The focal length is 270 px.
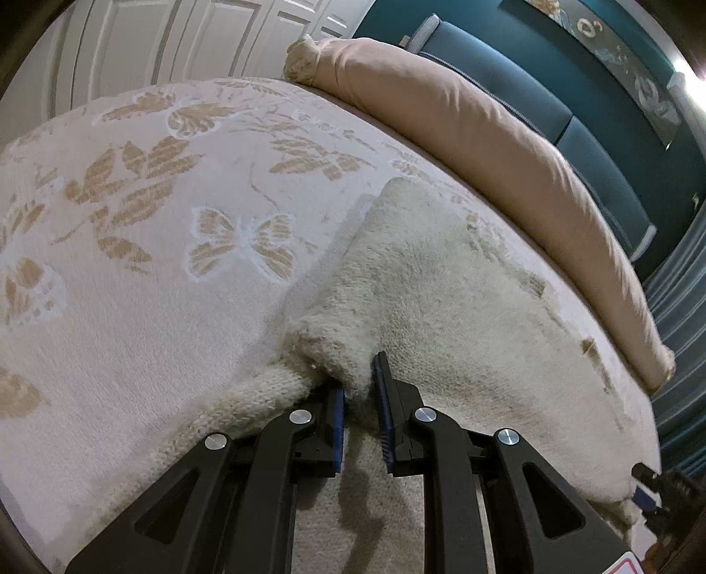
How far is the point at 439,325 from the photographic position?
0.147 metres

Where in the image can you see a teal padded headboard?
(595,110)

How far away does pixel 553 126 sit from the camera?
957mm

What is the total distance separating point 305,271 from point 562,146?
1.643m

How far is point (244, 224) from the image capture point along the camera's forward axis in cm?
13.1

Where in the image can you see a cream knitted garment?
(441,287)

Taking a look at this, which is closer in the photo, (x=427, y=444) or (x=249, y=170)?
(x=427, y=444)

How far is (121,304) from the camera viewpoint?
76 mm

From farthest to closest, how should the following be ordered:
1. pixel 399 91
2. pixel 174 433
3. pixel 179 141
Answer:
1. pixel 399 91
2. pixel 179 141
3. pixel 174 433

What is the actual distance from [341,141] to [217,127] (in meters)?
0.142

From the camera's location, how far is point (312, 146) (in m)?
0.230

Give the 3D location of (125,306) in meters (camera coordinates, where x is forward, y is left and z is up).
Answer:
(0.077, 0.086, -0.004)

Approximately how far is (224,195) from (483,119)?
0.485 meters

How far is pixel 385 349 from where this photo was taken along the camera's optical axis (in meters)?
0.120

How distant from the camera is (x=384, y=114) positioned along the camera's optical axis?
43.7cm

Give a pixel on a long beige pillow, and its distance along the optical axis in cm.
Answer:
(485, 145), 41.2 cm

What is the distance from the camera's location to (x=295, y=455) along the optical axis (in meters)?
0.065

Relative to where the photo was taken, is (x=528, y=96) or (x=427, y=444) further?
(x=528, y=96)

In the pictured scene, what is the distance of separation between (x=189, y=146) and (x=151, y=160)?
35 mm

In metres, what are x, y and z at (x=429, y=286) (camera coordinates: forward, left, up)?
(0.156, -0.044, 0.005)
